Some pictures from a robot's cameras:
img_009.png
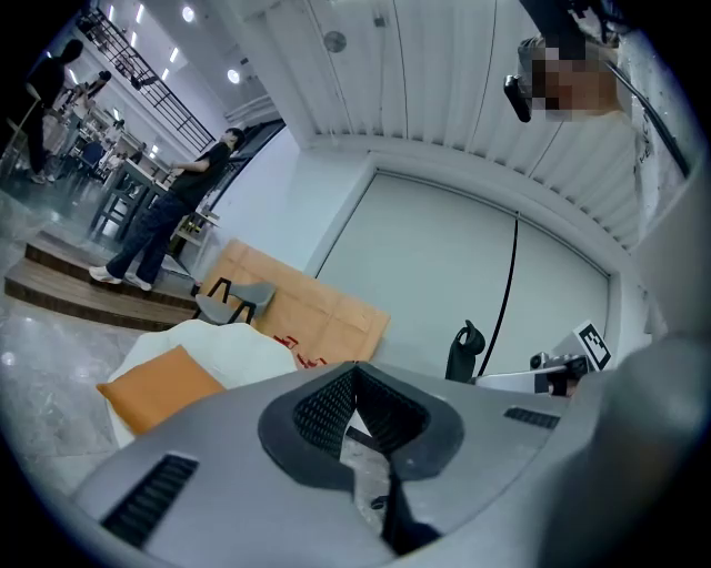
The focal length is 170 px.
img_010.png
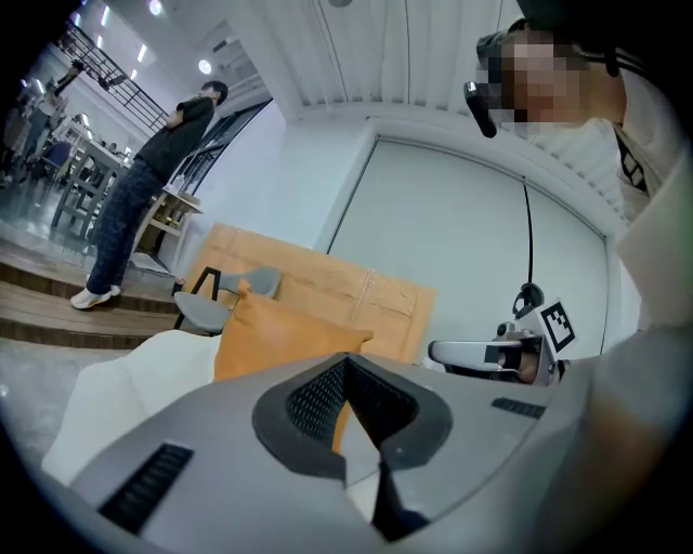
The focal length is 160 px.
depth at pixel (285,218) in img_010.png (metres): 1.26
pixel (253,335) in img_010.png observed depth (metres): 0.26
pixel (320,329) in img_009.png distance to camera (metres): 1.24
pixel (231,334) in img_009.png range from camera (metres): 0.70
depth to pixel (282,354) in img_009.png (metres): 0.76
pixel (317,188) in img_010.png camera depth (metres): 1.27
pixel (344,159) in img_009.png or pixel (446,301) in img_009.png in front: pixel (446,301) in img_009.png
